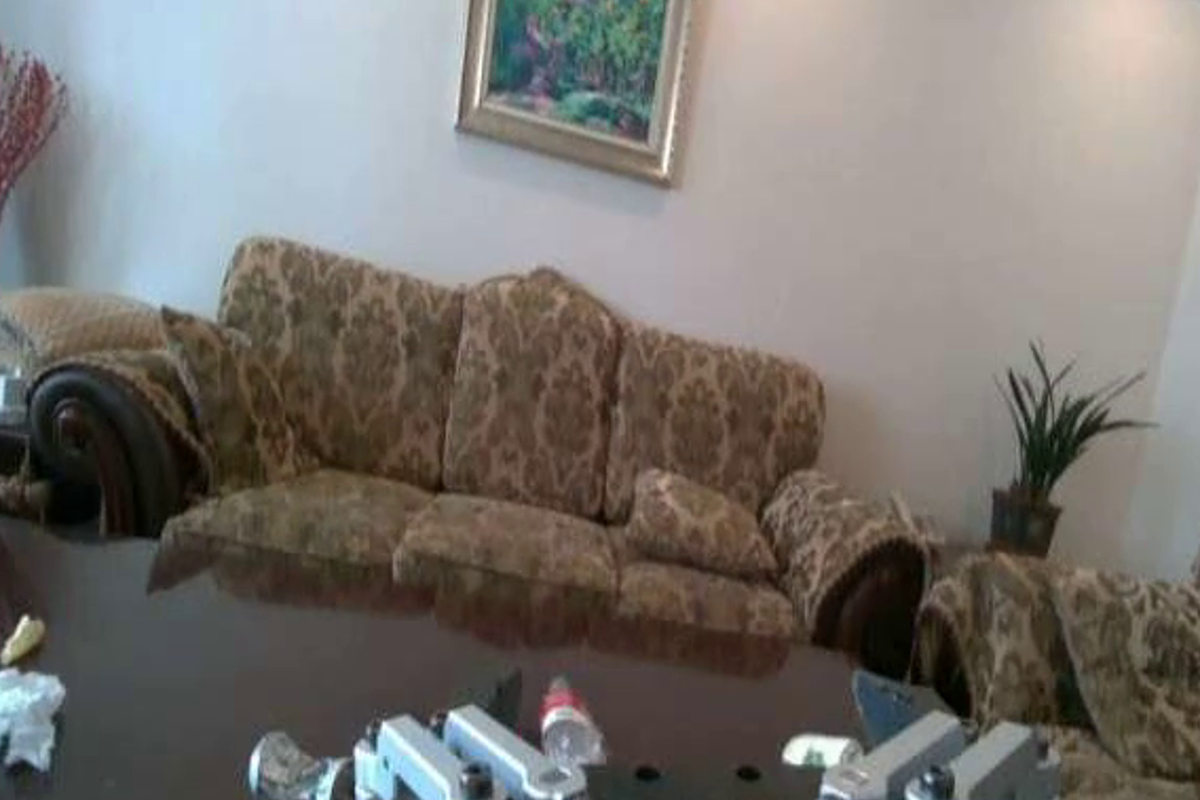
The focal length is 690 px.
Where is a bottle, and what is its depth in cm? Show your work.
Position in the image: (563, 703)
Endpoints: (541, 727), (593, 718)
Apparent span = √((593 − 541)² + (727 − 718)²) = 53 px
Actual span ≈ 7.2 cm
Distance from the camera = focal length × actual span ÷ apparent span = 690 × 7.2 ÷ 53 = 93.7 cm
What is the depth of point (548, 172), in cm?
262.3
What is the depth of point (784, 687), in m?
1.302
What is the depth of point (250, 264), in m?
2.235
